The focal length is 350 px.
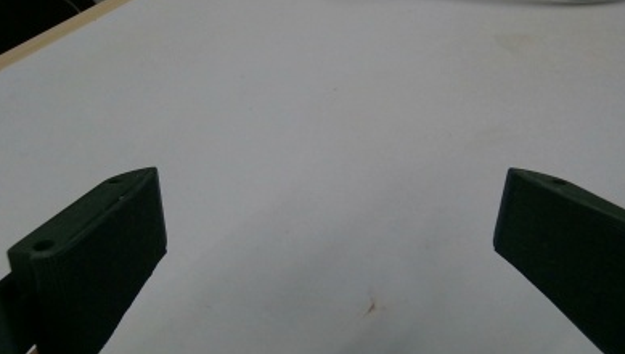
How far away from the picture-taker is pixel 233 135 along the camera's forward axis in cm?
22.8

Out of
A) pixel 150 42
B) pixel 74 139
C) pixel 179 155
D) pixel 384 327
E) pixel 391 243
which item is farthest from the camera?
pixel 150 42

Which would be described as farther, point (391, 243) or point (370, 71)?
point (370, 71)

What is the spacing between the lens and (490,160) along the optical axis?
18.7 cm

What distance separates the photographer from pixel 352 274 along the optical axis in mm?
165

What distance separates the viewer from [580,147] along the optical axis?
18.3 cm

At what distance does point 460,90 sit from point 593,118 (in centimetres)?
7.0

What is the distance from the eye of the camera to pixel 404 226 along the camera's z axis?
0.572 feet

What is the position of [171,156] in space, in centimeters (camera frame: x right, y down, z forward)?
(-9.3, -1.3, 22.7)

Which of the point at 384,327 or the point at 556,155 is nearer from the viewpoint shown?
the point at 384,327

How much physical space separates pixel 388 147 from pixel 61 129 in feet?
0.809

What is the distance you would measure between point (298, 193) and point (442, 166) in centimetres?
8.0

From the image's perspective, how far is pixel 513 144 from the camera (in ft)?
0.623

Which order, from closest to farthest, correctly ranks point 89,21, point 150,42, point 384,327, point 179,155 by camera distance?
point 384,327 < point 179,155 < point 150,42 < point 89,21

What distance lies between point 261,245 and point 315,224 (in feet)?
0.100

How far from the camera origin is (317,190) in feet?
0.637

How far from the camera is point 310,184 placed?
197 mm

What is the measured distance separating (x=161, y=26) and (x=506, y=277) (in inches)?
13.43

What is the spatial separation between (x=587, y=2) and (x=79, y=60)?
1.363 feet

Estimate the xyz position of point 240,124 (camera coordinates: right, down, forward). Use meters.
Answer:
(-0.049, -0.035, 0.233)

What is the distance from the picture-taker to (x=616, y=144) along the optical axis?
7.12 inches

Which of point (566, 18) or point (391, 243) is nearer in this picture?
point (391, 243)

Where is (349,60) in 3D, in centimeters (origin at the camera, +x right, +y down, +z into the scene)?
(2.6, -8.4, 25.2)
